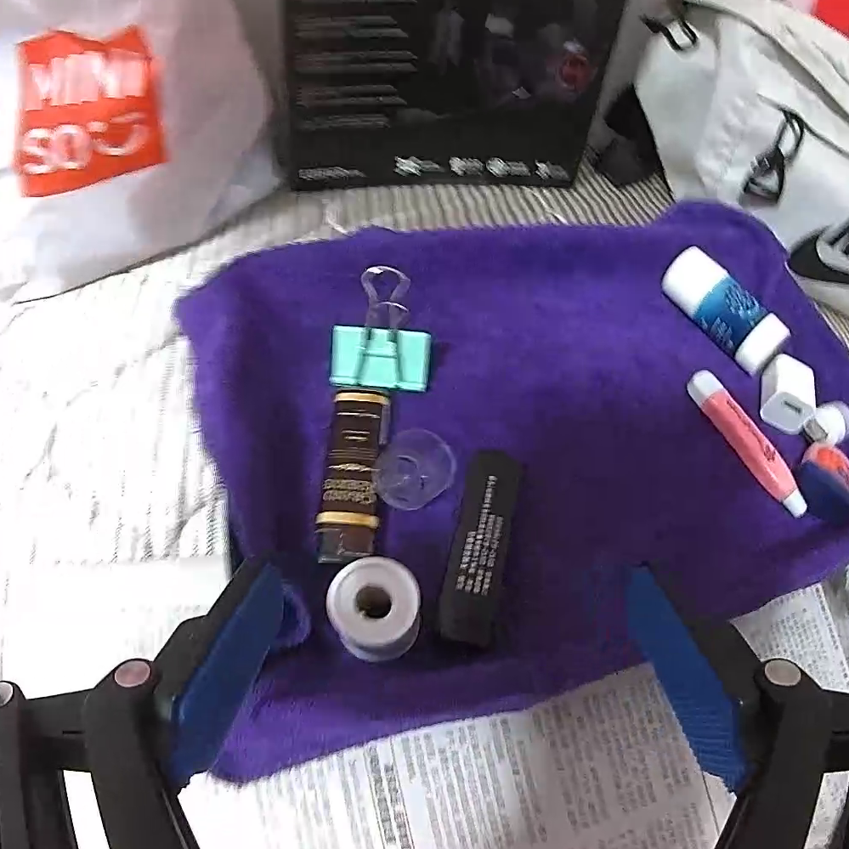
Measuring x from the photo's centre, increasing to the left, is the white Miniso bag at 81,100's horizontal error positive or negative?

positive

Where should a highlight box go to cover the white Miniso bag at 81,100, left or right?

left

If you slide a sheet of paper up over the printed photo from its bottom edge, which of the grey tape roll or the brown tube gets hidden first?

the grey tape roll

